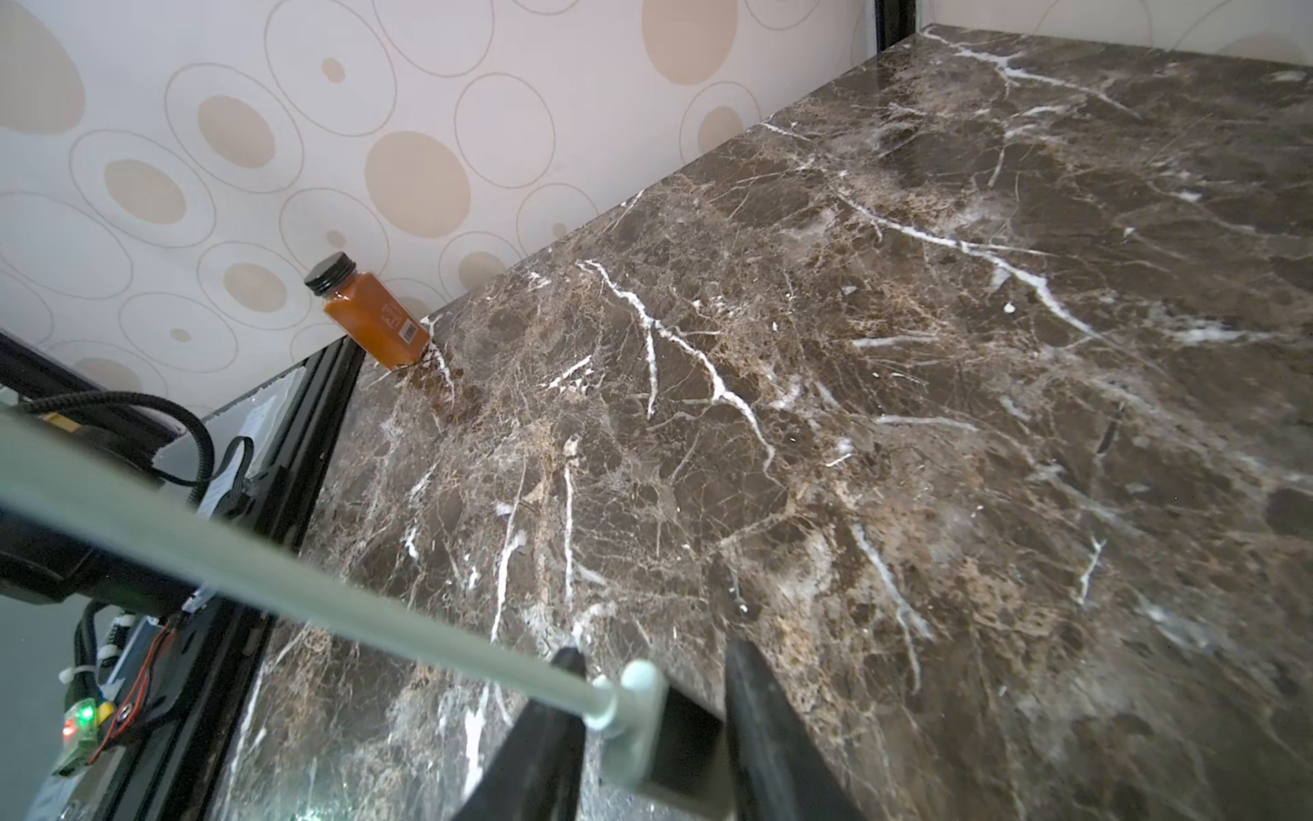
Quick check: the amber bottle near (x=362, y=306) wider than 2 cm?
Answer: Yes.
